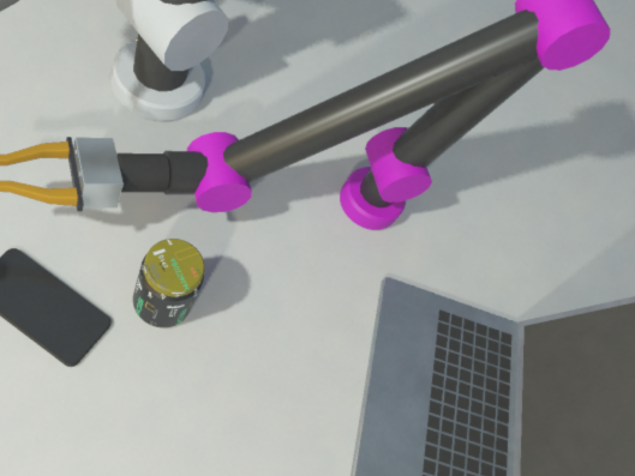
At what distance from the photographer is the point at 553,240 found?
3.716 ft

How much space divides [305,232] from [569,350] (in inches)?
14.95

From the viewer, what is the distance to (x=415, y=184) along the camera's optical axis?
93.6cm

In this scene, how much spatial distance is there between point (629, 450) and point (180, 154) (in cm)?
61.8

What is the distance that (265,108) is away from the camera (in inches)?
42.06

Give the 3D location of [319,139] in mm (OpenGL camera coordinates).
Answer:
(2, 116, -814)

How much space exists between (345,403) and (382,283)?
182mm

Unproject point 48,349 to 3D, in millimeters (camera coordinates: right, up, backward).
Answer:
(-310, -129, -777)

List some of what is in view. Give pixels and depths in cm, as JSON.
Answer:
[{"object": "phone", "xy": [41, 306], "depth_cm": 79.7}, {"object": "laptop", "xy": [516, 416], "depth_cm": 93.9}]

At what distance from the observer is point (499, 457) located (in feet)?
2.961

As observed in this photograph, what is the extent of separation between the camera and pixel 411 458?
2.828 feet

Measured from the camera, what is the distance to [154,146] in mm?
966

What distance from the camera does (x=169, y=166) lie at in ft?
2.689

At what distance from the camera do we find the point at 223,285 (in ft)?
2.953
